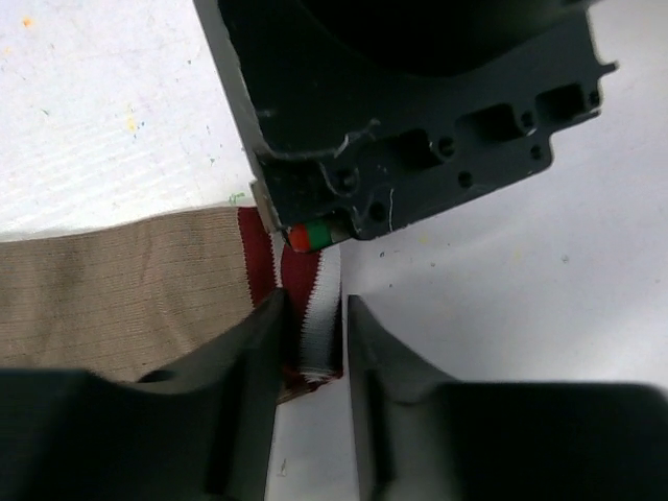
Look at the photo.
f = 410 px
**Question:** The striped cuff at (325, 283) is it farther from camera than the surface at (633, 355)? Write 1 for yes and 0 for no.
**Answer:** 0

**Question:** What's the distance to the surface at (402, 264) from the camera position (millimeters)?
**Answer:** 171

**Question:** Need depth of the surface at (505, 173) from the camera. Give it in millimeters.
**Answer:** 80

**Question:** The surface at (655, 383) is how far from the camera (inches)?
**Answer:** 7.0

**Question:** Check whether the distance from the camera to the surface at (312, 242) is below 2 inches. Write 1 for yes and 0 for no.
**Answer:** 0

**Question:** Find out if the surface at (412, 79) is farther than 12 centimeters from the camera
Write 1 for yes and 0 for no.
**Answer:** 0

